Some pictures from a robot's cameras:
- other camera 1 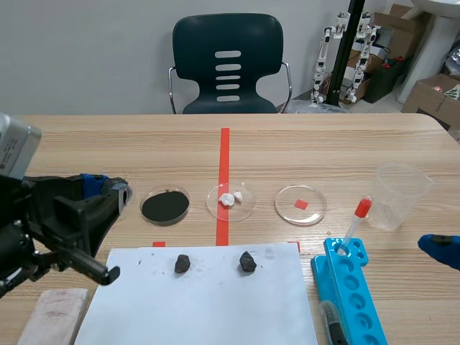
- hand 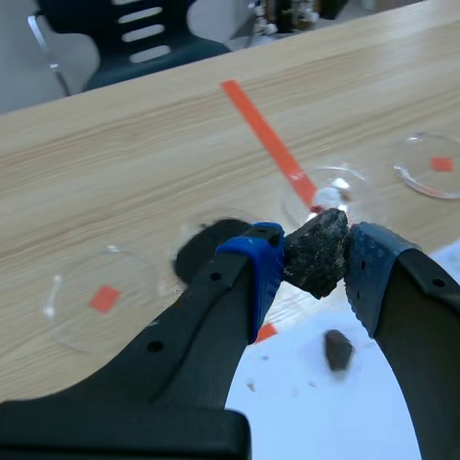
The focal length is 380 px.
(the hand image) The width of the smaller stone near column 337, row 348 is 20 millimetres.
